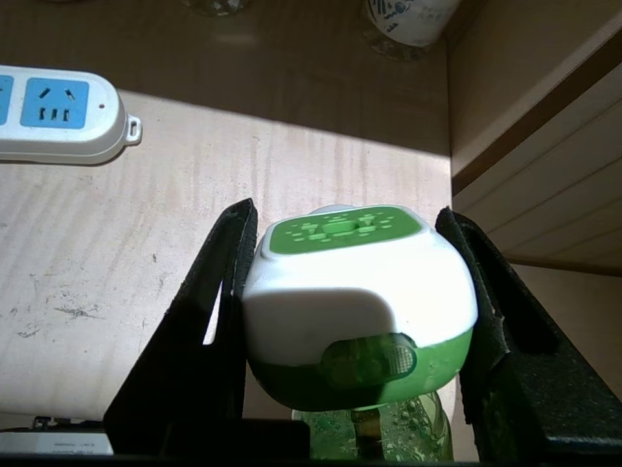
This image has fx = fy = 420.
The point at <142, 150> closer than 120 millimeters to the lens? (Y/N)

N.

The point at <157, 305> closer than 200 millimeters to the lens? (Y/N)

N.

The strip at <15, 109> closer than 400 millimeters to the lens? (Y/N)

Y.

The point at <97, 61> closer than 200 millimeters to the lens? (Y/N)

N.

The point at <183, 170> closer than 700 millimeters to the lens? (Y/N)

Y.

